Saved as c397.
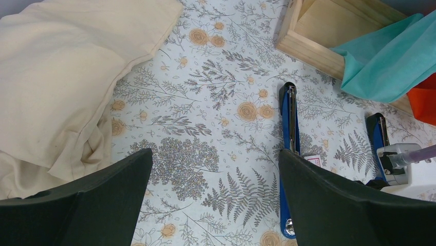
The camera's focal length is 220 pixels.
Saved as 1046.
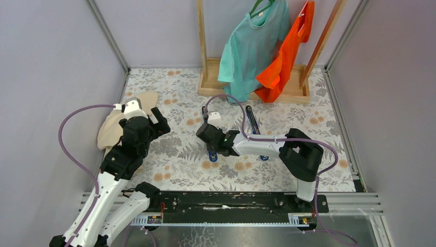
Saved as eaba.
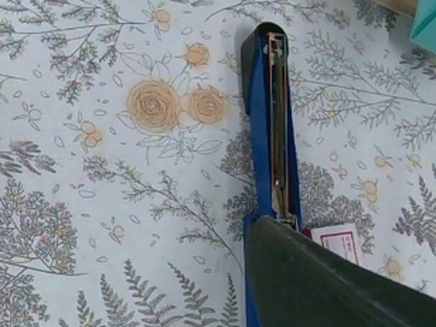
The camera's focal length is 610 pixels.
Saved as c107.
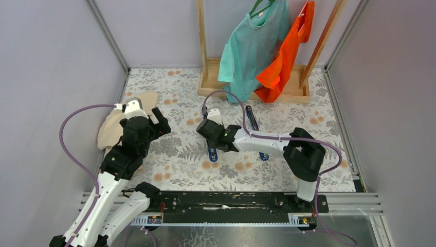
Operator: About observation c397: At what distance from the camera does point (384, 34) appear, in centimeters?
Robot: 56.7
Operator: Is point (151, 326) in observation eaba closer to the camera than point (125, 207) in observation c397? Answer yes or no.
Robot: no
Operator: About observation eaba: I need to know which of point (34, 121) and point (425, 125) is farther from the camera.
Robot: point (425, 125)
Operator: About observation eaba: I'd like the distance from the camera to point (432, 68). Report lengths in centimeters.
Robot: 55.2
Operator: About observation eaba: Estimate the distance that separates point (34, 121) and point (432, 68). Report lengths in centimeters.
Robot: 34.0
